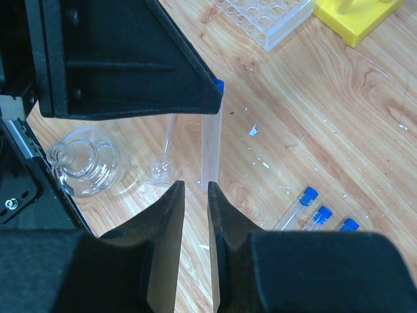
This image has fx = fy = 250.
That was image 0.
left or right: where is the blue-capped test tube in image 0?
right
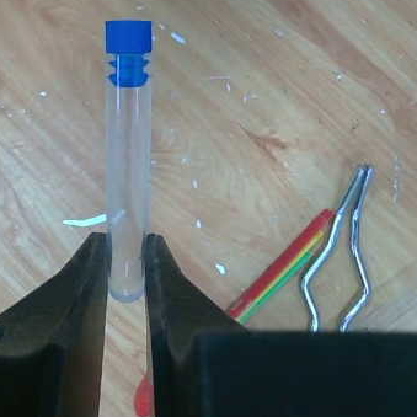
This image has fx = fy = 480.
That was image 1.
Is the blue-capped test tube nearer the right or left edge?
left
